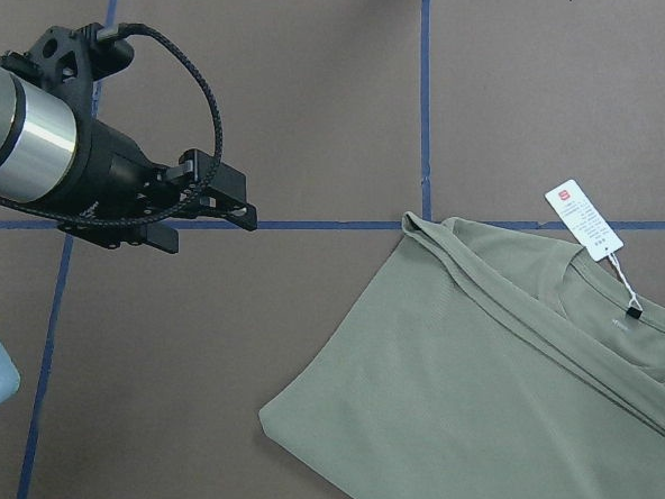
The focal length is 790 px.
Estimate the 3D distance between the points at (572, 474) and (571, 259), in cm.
24.2
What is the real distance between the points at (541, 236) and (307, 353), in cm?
29.3
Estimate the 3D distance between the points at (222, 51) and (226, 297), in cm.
33.5
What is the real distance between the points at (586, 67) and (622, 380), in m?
0.406
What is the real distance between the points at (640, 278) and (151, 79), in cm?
63.8
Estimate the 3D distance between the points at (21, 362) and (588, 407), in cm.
60.0
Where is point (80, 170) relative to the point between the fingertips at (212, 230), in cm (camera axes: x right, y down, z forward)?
-3.9, -2.1, -16.7
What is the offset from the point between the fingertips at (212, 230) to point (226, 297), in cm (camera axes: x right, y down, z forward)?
-3.7, 5.3, 17.6
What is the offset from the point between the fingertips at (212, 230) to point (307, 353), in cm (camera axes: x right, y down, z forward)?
5.5, 11.4, 16.0
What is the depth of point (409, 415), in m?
0.804
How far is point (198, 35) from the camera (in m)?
0.989
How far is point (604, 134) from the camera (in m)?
0.943
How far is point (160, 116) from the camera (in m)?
0.942
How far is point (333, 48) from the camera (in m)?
0.984
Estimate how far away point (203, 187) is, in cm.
57.6
